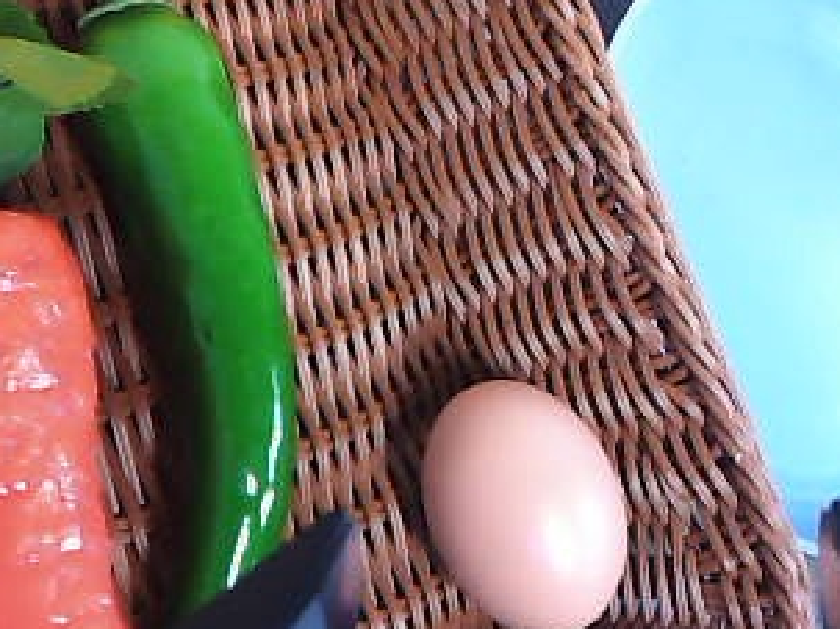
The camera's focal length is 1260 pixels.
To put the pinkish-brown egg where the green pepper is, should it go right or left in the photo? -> left
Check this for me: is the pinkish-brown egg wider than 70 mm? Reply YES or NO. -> NO
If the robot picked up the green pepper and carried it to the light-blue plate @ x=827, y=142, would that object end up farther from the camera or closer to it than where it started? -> farther
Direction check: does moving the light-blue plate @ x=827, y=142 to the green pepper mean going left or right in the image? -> left
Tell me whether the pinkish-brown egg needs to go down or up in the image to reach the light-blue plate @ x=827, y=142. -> up
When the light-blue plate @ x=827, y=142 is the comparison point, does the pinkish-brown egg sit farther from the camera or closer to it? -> closer
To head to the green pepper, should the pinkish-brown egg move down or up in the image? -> up
